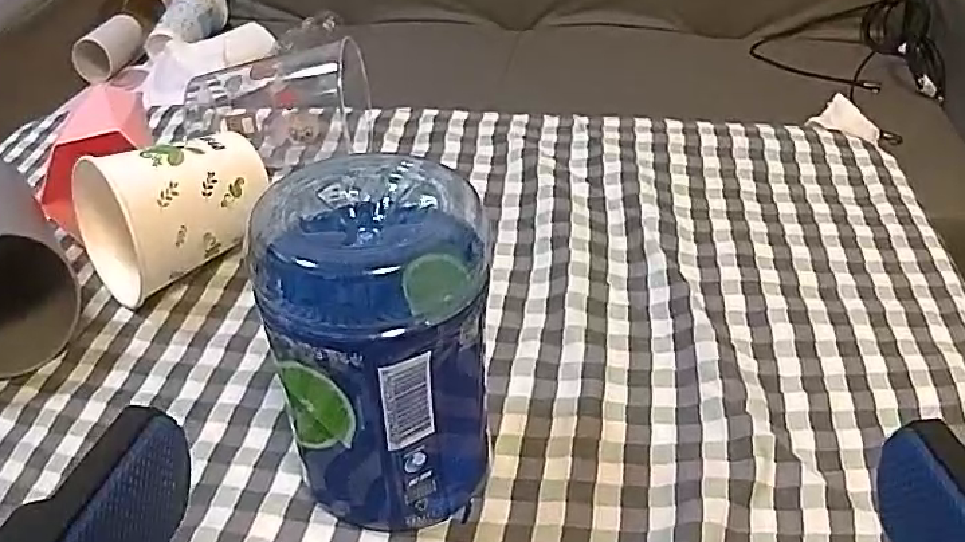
Q: how wide would u say the blue cup at pixel 372,345 is
Give it in centimeters. A rough figure will do. Return JSON.
A: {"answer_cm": 6}
